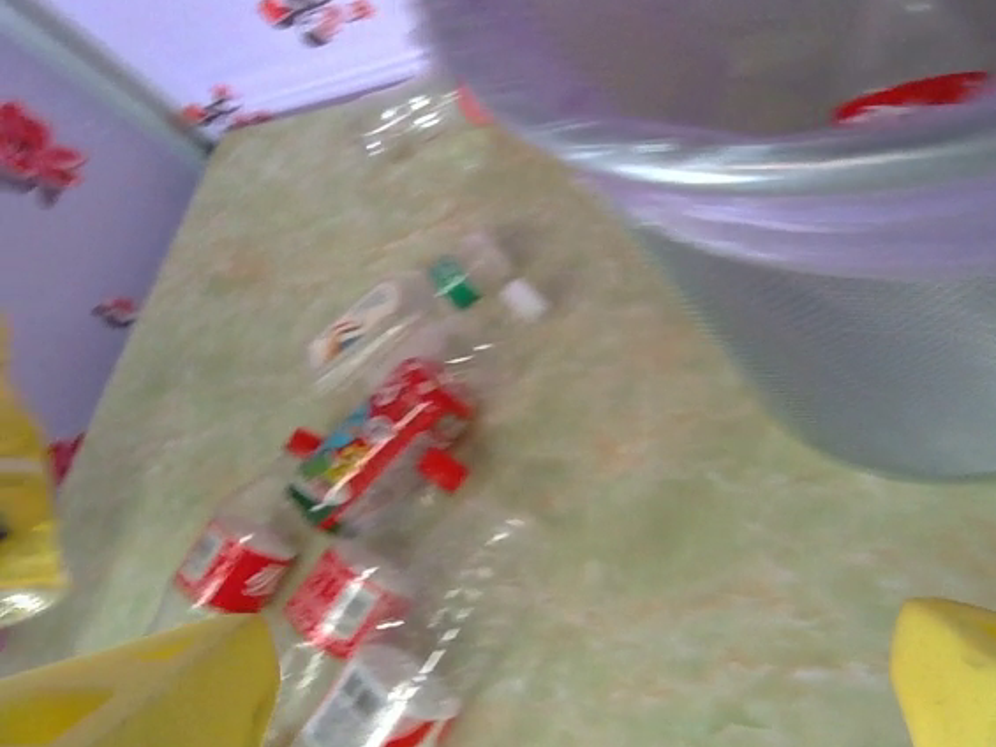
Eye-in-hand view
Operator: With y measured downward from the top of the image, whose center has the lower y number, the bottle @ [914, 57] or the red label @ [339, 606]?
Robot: the bottle
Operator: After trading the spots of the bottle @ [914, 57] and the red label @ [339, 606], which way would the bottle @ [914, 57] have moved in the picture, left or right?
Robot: left
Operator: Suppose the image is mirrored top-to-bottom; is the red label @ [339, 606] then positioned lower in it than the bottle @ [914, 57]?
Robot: no
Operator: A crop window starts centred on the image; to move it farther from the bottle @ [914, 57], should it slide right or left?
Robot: left
